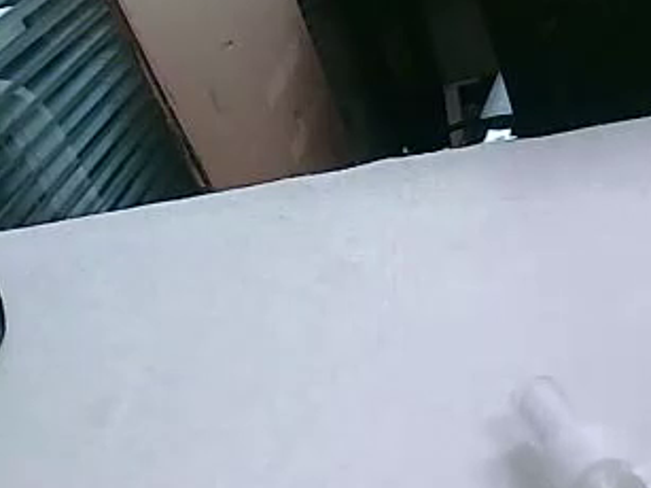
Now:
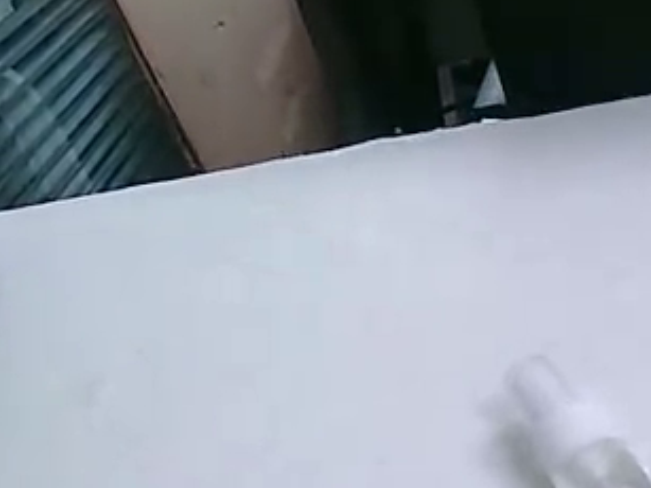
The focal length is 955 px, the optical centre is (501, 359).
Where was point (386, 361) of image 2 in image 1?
[393, 380]
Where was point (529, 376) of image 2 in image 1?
[535, 397]
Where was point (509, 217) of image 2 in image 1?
[516, 237]
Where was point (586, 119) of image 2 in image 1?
[592, 141]
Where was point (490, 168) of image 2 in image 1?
[497, 189]
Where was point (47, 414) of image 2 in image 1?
[56, 432]
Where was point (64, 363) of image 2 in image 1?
[73, 381]
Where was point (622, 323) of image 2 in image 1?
[628, 344]
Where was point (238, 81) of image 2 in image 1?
[247, 101]
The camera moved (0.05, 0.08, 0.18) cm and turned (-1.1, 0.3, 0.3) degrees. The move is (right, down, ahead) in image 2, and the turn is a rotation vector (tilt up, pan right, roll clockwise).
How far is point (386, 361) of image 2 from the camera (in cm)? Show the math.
Same point in image 1: (393, 380)
Lens distortion: small
With the camera's turn undone = (393, 380) rotated by (1.1, -0.3, -0.3) degrees = (388, 362)
Shift in x = 388 - 386 = 2 px, too small to triangulate
Depth by eye ~ 35.2 cm
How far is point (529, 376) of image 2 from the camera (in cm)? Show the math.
Same point in image 1: (535, 397)
Lens distortion: small
With the camera's turn undone = (535, 397) rotated by (1.1, -0.3, -0.3) degrees = (530, 378)
Shift in y = 378 - 376 = 2 px, too small to triangulate
Depth by eye ~ 30.9 cm
